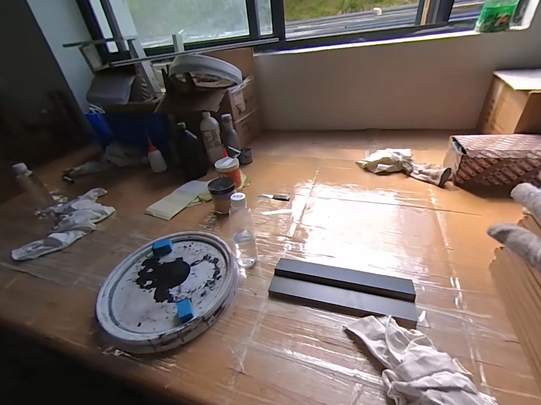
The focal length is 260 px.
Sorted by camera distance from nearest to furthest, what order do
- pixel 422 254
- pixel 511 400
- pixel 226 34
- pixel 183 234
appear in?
1. pixel 511 400
2. pixel 422 254
3. pixel 183 234
4. pixel 226 34

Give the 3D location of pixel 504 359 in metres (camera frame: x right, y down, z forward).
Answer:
(0.376, 0.253, 0.410)

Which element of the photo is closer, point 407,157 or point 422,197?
point 422,197

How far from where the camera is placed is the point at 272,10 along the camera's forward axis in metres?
1.276

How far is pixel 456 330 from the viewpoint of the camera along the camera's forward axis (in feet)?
1.486

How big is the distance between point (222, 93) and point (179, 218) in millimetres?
573

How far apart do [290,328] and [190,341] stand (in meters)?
0.193

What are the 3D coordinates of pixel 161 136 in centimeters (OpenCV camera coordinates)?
(-48.9, -29.7, 114.6)

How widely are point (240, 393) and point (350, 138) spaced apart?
1192mm

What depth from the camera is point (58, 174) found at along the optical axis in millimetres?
1122

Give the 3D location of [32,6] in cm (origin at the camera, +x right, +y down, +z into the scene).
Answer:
(-116.5, -96.0, 125.3)

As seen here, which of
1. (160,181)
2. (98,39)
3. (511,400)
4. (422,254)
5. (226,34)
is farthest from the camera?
(98,39)

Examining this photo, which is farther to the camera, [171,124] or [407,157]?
[171,124]

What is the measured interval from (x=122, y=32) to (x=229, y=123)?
112.3 centimetres

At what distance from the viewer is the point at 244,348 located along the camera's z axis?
46.6cm

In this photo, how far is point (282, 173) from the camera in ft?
3.400

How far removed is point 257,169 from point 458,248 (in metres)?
0.726

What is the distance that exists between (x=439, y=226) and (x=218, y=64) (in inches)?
39.90

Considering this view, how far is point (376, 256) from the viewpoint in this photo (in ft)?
2.053

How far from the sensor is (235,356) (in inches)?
17.90

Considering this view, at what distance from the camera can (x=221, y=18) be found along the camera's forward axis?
1.332 m

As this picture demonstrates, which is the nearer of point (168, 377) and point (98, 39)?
point (168, 377)

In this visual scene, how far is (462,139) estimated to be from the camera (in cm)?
84.5
